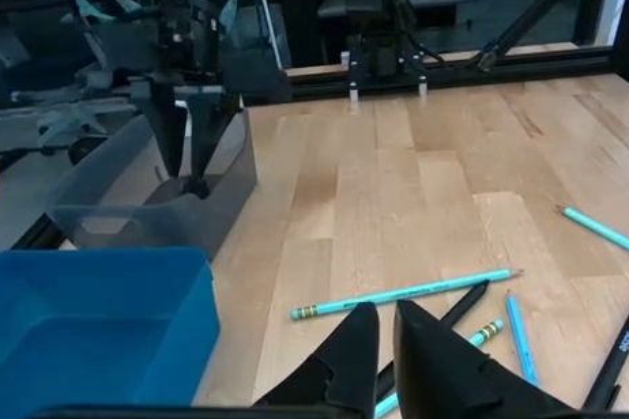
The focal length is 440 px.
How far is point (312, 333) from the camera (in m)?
0.333
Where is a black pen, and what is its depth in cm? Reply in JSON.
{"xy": [606, 388], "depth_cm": 26.7}
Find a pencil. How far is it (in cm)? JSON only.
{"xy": [443, 286], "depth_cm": 35.1}
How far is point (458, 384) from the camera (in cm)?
6.4
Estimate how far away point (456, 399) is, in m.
0.062
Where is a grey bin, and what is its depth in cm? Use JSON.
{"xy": [116, 211], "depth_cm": 34.9}
